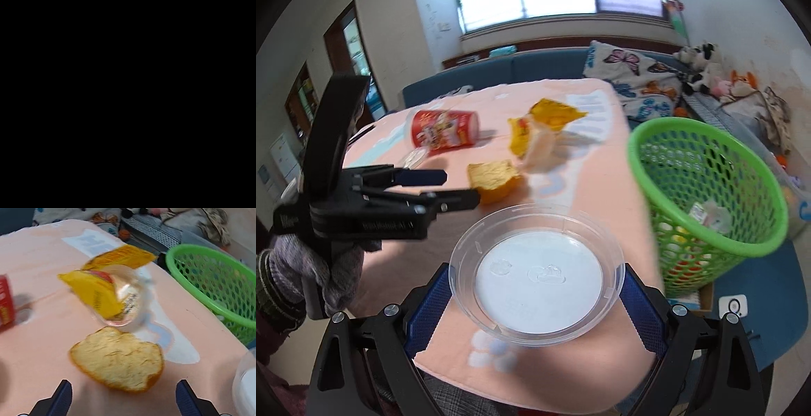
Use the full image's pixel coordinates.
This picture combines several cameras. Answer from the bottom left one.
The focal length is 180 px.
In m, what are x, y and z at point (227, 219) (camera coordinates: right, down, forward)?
(0.553, -0.538, 0.835)

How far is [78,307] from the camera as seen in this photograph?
219 millimetres

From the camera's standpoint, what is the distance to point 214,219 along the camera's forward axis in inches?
32.50

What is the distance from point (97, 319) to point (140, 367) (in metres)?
0.09

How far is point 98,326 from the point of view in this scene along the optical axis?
0.655 ft

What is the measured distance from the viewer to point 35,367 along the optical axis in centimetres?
15.0

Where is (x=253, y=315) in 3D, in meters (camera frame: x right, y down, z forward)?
(0.305, -0.001, 0.372)

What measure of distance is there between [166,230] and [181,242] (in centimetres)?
19.6

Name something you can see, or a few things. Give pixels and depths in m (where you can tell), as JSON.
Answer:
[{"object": "orange peel", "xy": [120, 362], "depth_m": 0.149}, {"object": "clear cup", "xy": [131, 286]}, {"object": "pink tablecloth", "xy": [18, 381], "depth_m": 0.136}, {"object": "green basket", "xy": [222, 287], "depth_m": 0.452}]

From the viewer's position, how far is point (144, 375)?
0.14 m

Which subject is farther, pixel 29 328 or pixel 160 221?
pixel 160 221

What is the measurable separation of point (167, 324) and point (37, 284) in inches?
7.47

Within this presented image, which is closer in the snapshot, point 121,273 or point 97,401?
point 97,401

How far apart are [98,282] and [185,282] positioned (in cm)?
14.8

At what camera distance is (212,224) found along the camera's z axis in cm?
84.6

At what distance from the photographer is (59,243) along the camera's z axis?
0.37 meters

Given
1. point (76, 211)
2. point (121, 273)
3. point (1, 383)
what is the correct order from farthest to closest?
1. point (76, 211)
2. point (121, 273)
3. point (1, 383)

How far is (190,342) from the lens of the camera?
20.0 centimetres
